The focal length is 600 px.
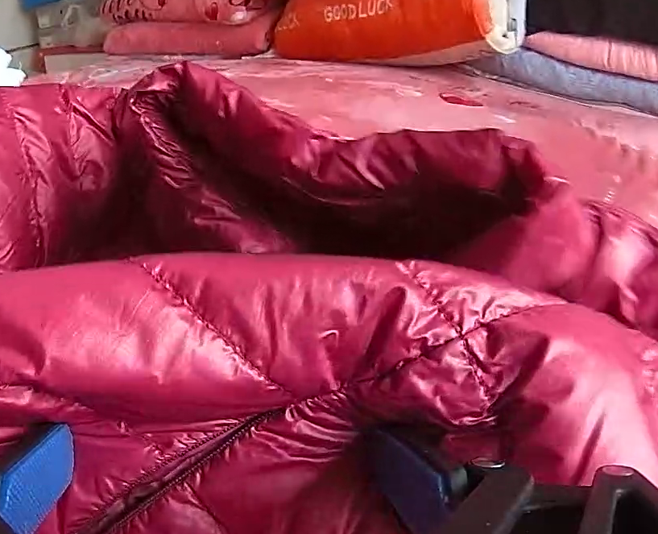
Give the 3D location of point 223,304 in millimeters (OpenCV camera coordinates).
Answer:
(-20, 7, 112)

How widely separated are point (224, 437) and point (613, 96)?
106.7 cm

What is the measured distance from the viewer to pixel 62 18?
2.026 metres

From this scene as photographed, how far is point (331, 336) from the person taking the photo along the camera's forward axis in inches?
4.46

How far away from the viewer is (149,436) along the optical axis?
0.111 metres

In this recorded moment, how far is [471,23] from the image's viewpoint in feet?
3.109

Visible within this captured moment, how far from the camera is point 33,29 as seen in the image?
2278mm

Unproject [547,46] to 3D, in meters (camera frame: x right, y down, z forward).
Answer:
(0.404, -0.399, 0.995)

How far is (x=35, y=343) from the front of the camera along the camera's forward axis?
4.05 inches

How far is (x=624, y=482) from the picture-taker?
0.082 meters

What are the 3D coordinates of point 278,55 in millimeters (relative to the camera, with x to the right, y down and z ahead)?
(-100, -457, 1242)

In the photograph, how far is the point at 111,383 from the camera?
10.5 centimetres

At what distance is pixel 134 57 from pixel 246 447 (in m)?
1.513

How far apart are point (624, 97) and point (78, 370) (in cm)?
108.9

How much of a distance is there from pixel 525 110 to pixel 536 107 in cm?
3.8

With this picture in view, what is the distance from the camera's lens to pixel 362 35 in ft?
3.554
